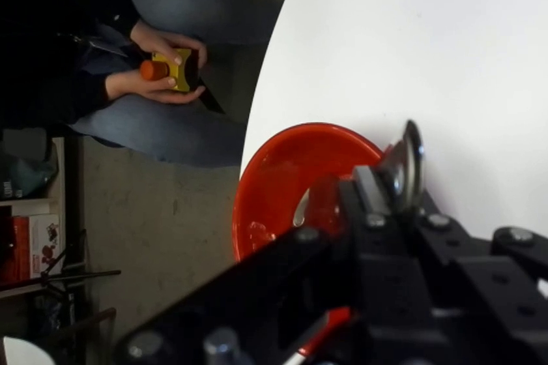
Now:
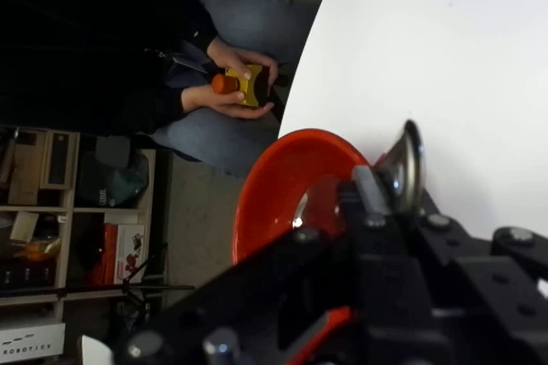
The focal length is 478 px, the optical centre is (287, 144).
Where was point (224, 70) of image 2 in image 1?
[150, 54]
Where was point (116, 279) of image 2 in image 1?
[32, 274]
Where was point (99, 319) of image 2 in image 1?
[16, 316]
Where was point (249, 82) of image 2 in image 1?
[180, 67]
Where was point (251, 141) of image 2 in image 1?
[185, 126]
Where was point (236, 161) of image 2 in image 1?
[170, 147]
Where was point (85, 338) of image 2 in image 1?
[6, 339]
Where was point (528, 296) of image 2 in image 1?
on the gripper
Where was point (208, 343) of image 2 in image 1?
on the gripper
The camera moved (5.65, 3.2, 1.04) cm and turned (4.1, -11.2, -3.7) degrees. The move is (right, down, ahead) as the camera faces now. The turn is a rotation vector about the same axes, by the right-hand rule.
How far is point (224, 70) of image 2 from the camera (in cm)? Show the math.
Match in image 1: (150, 54)
Lens distortion: small
With the camera's turn undone = (150, 54) rotated by (-4.1, 11.2, 3.7) degrees = (253, 86)
Disparity in x = 253 − 224 = 29 px
Pixels from centre = 253 − 287 = -34 px
Depth = (focal length × move right − pixels from centre × move ahead) ÷ disparity = (478 × 5.65 − (-34) × 1.04) ÷ 29 = (2700.7 − (-35.36)) ÷ 29 = 2736.06 ÷ 29 = 94.3 cm
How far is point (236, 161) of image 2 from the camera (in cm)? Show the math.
Match in image 1: (170, 147)
Lens distortion: small
With the camera's turn undone = (170, 147) rotated by (-4.1, 11.2, 3.7) degrees = (264, 176)
Disparity in x = 264 − 236 = 28 px
Pixels from centre = 264 − 287 = -23 px
Depth = (focal length × move right − pixels from centre × move ahead) ÷ disparity = (478 × 5.65 − (-23) × 1.04) ÷ 28 = (2700.7 − (-23.92)) ÷ 28 = 2724.62 ÷ 28 = 97.3 cm
